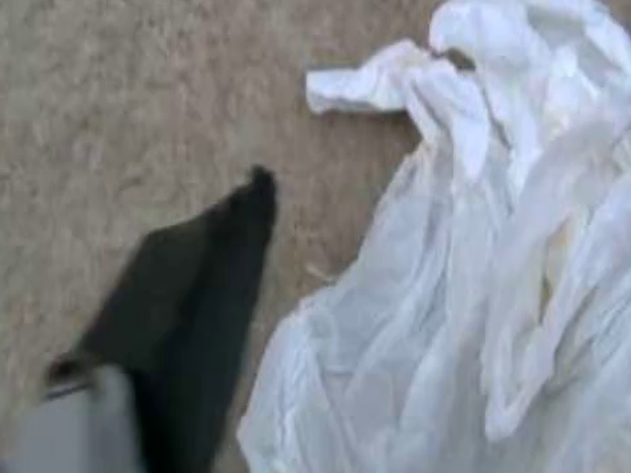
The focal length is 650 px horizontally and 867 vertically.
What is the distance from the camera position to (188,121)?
16.0cm

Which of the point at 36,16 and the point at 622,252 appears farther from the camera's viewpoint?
the point at 36,16

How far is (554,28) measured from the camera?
0.131 metres

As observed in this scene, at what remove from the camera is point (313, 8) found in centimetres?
16.5

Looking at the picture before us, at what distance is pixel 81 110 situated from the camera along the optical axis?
167 millimetres

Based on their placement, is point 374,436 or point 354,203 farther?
point 354,203

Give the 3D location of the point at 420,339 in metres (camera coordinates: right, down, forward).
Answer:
(0.019, 0.014, 0.116)

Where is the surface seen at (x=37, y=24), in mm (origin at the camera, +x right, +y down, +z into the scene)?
(-70, -41, 179)

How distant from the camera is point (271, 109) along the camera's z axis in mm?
157

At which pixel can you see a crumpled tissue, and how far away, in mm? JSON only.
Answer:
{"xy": [508, 321], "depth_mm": 108}

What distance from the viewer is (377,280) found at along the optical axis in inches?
4.79

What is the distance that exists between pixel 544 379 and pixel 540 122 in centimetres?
4.1

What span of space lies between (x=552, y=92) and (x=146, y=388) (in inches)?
3.43

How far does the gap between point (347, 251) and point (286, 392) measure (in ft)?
0.092

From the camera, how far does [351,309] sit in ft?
0.402

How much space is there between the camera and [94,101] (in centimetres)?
16.7

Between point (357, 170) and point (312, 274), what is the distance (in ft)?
0.069

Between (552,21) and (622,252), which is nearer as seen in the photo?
(622,252)
